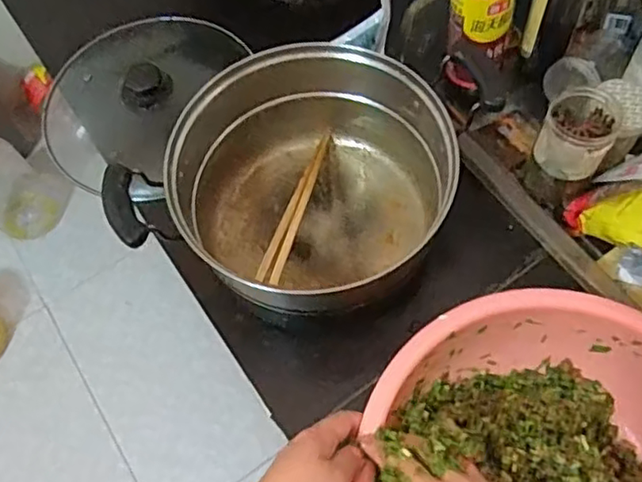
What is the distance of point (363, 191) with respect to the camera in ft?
2.194

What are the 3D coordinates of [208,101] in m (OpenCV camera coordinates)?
(-0.104, -0.128, 0.572)

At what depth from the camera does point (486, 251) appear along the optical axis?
64.2cm

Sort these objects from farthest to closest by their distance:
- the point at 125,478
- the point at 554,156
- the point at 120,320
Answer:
the point at 120,320, the point at 125,478, the point at 554,156

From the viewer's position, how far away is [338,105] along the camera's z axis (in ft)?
2.251

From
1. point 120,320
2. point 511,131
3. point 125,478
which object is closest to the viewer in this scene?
point 511,131

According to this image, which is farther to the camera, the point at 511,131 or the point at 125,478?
the point at 125,478

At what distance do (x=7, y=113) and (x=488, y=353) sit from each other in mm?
1454

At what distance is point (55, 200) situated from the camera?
154.5cm

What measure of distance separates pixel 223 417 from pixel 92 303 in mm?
436

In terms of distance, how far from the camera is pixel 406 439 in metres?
0.460

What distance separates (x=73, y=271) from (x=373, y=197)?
3.515 feet

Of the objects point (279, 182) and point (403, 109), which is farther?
point (279, 182)

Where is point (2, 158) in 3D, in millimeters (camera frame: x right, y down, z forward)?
(-692, -180, 1353)

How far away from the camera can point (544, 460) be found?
1.601 ft

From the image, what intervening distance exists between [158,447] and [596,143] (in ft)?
3.659

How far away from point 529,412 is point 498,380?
0.149 ft

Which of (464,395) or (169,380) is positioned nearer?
(464,395)

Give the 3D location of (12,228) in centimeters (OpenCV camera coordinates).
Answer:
(-72.7, -2.9, 146.5)

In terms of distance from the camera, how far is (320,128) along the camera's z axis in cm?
69.2

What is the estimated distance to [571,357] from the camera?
0.553 metres

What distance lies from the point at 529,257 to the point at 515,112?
7.08 inches

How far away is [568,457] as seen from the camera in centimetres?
48.7
